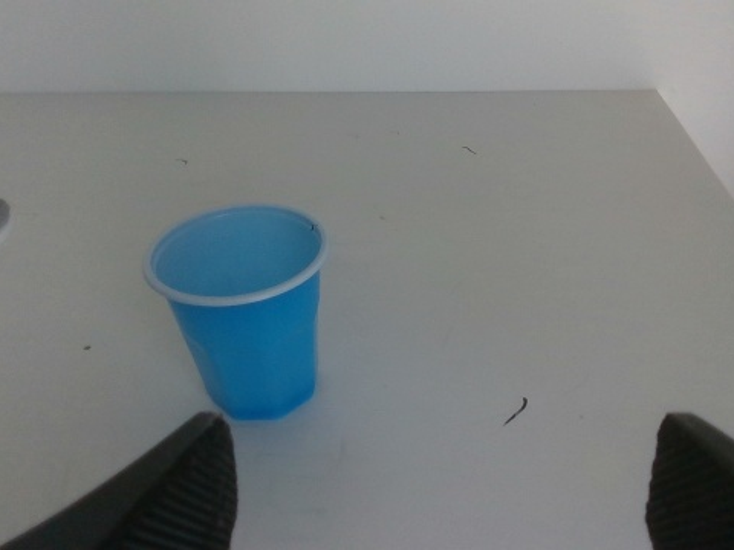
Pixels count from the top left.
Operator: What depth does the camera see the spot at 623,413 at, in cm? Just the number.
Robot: 30.6
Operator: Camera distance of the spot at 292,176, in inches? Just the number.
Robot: 20.0
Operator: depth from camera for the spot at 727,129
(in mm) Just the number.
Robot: 637
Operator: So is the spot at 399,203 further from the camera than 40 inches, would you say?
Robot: No.
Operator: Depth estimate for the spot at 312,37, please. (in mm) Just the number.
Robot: 608
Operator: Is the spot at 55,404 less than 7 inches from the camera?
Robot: No.
